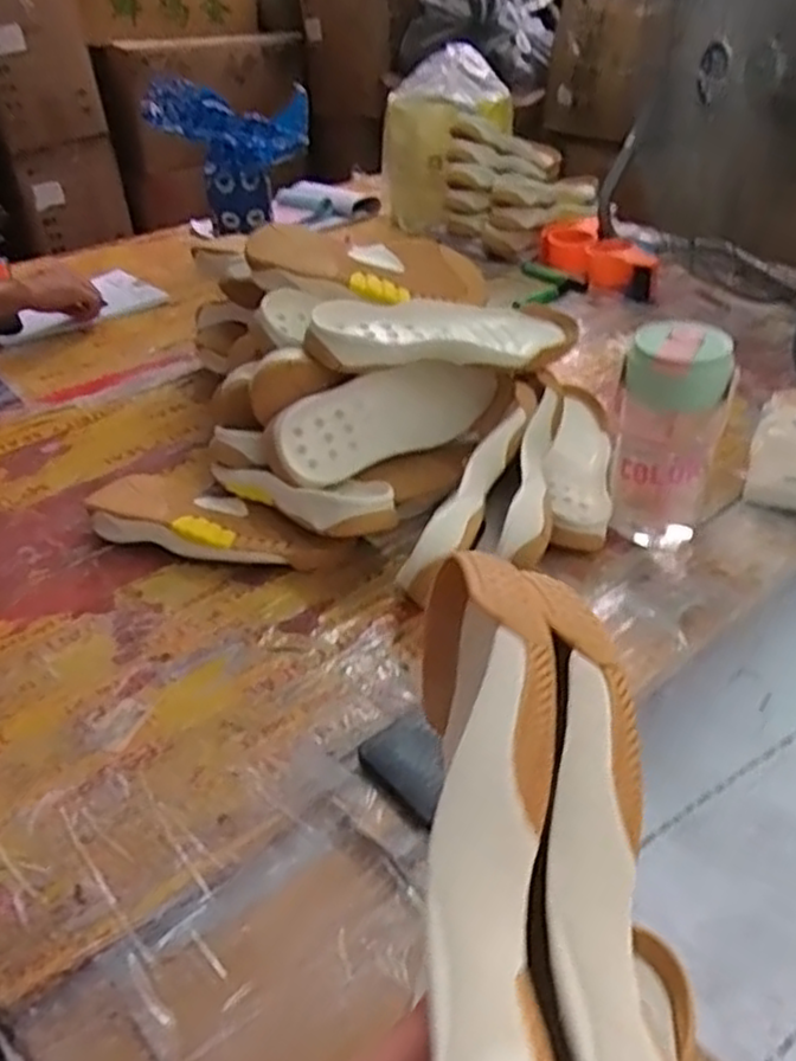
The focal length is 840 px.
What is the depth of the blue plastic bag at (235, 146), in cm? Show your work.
Opposite edges: (141, 114), (309, 114)
True size ~ 30.1 cm
Size in the image = 309 - 141 = 168 px
Depth = focal length * true size / size in the image = 840 * 30.1 / 168 = 150.5 cm
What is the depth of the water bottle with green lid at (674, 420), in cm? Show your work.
Opposite edges: (693, 321), (644, 547)
True size ~ 20.6 cm
Size in the image = sqrt((693 - 644)**2 + (547 - 321)**2) = 231 px
Depth = focal length * true size / size in the image = 840 * 20.6 / 231 = 74.9 cm
